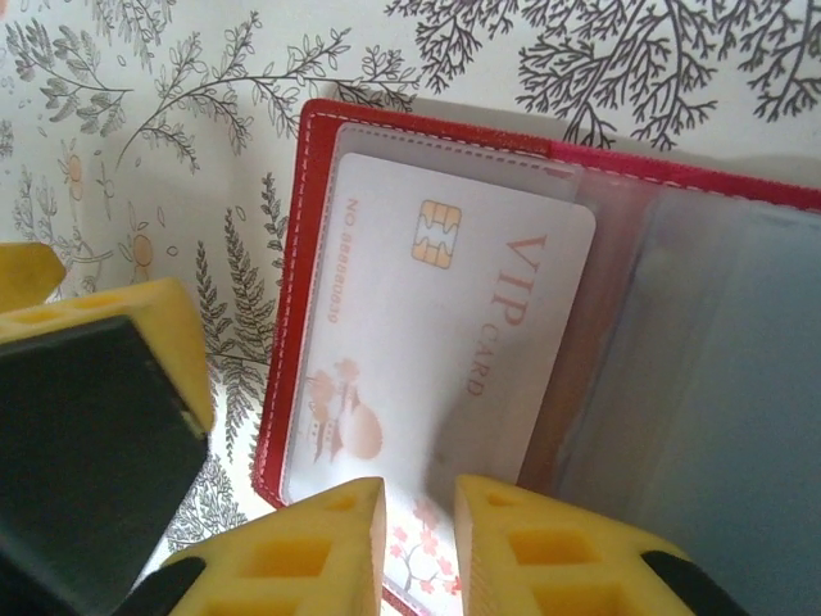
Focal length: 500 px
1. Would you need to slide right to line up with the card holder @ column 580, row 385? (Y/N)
Y
